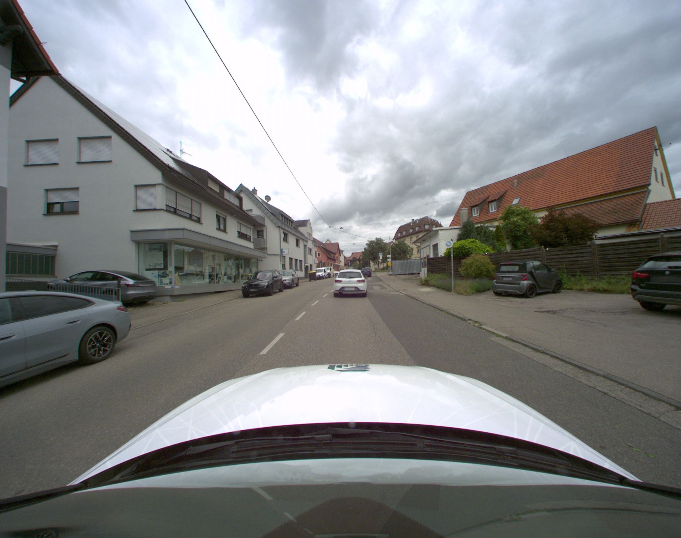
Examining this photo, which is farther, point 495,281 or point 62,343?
point 495,281

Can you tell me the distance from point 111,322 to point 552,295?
1436 centimetres

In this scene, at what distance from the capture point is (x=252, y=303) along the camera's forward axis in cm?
1221

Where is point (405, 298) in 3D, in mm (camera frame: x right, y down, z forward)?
(2955, 1504, 12427)

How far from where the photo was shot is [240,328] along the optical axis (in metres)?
6.86

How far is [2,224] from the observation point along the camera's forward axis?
673 cm

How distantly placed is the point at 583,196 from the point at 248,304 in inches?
1232

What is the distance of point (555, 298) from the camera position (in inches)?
386

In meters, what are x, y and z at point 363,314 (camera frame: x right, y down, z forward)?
(0.58, 1.51, 8.24)

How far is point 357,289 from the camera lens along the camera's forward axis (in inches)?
491

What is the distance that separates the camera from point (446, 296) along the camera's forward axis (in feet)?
38.5

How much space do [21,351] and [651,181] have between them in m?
36.6

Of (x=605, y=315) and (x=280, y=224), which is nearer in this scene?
(x=605, y=315)

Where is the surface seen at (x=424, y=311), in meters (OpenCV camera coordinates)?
(2.74, 1.50, 8.83)

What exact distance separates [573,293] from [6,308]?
1615cm

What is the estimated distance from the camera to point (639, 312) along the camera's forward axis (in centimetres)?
679

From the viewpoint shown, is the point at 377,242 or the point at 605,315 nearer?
the point at 605,315

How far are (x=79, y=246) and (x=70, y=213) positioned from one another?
6.19 ft

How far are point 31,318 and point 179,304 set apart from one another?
9.53 metres

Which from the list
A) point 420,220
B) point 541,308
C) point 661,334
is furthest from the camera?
point 420,220

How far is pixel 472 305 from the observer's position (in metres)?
9.10

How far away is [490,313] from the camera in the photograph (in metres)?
7.72

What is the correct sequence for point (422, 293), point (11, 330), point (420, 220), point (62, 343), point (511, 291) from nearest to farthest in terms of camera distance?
point (11, 330), point (62, 343), point (511, 291), point (422, 293), point (420, 220)
